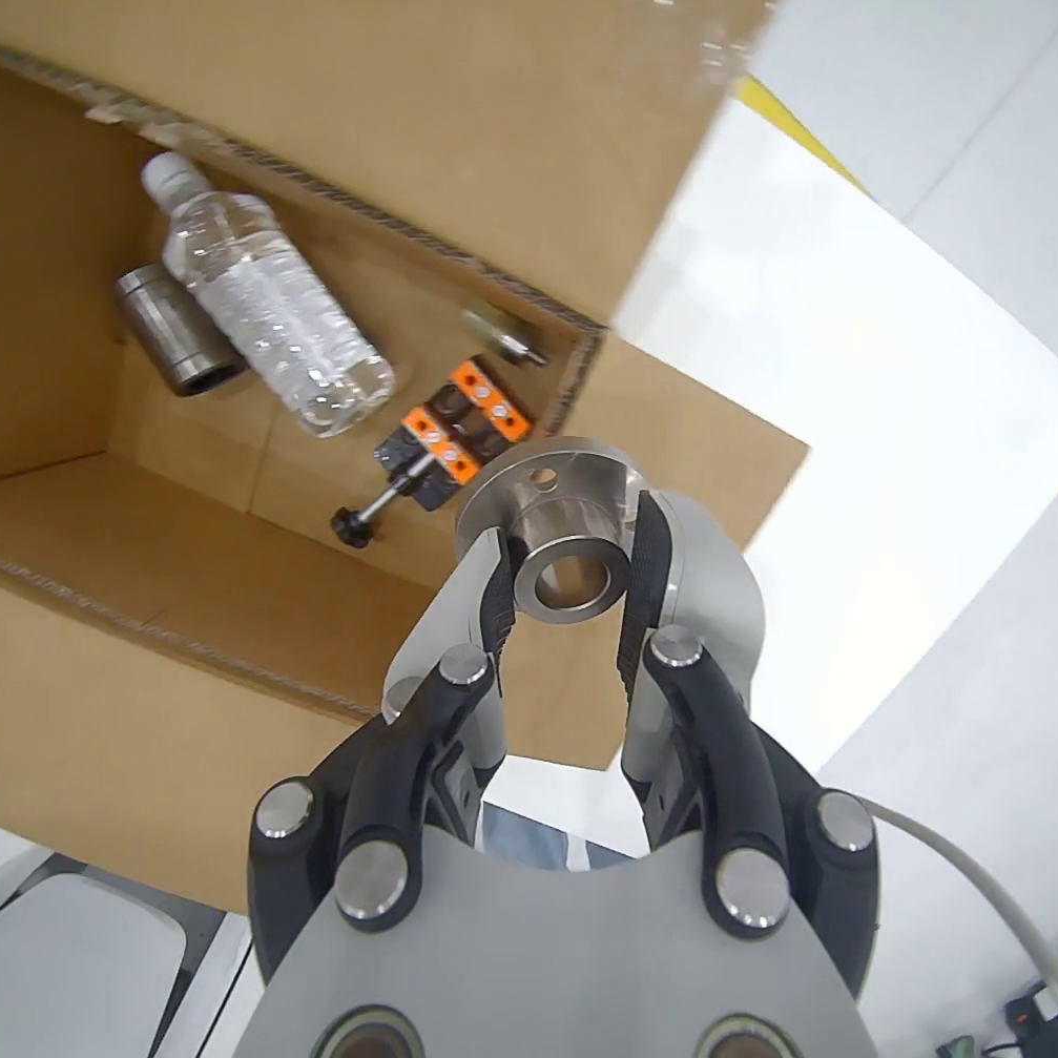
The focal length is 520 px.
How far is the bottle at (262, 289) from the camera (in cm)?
29.4
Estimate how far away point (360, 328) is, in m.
0.359
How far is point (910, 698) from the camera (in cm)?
120.4
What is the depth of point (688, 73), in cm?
16.5
